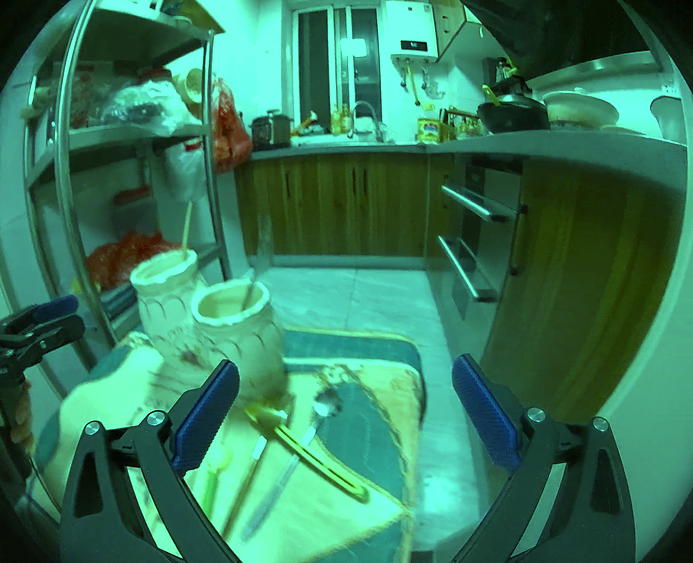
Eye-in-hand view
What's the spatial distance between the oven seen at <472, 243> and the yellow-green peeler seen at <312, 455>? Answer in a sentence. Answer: The distance of the oven seen at <472, 243> from the yellow-green peeler seen at <312, 455> is about 74.8 cm.
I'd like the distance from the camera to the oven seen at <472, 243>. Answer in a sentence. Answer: The range from the camera to the oven seen at <472, 243> is 74.7 cm.
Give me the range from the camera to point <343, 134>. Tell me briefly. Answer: Point <343, 134> lies at roughly 179.7 cm from the camera.
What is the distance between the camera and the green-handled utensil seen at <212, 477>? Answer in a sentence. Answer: The camera is separated from the green-handled utensil seen at <212, 477> by 15.8 cm.
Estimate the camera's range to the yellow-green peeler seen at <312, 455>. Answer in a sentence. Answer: Along the camera's viewing axis, the yellow-green peeler seen at <312, 455> is 18.5 cm out.
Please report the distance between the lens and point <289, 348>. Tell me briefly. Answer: The range from the camera to point <289, 348> is 31.8 cm.
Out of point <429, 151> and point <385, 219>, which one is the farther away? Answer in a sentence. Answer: In terms of distance to the camera, between point <429, 151> and point <385, 219> the larger belongs to point <385, 219>.
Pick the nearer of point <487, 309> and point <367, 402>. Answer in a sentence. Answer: From the camera's viewpoint, the closer of point <487, 309> and point <367, 402> is point <367, 402>.
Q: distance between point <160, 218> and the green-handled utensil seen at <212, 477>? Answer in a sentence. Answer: Measured in 3D, the distance from point <160, 218> to the green-handled utensil seen at <212, 477> is 111.5 cm.
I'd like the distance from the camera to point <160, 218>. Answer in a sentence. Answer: The estimated depth of point <160, 218> from the camera is 91.2 cm.
